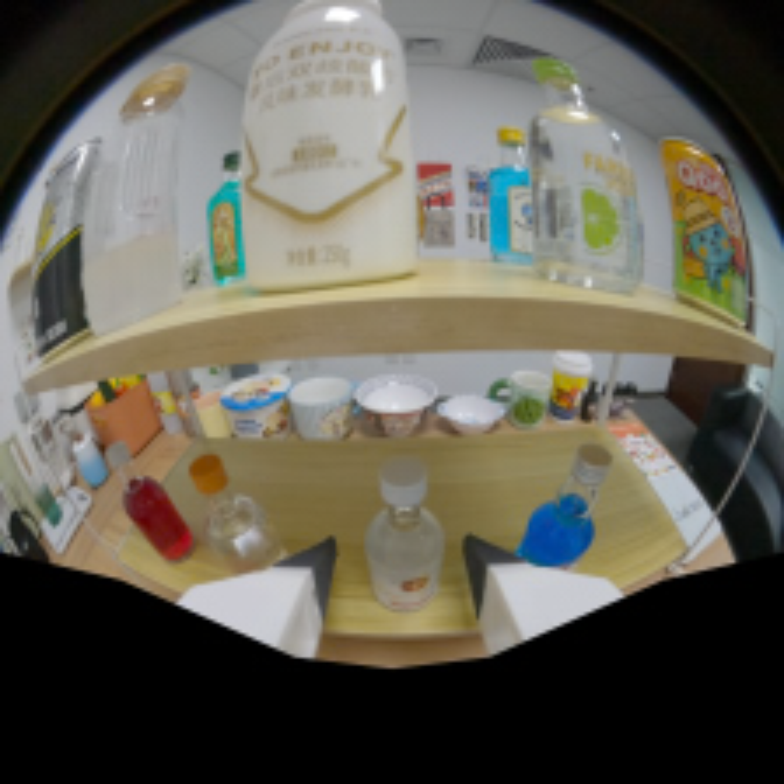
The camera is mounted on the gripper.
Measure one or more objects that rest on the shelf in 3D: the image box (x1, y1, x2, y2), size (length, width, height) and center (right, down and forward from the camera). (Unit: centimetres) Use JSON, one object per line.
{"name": "clear bottle with white cap", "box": [364, 458, 444, 612], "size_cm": [3.5, 2.7, 9.7], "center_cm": [0.6, 7.9, 13.0]}
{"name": "clear bottle with orange cap", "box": [189, 455, 287, 574], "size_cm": [3.9, 2.3, 9.7], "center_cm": [-8.0, 8.1, 13.6]}

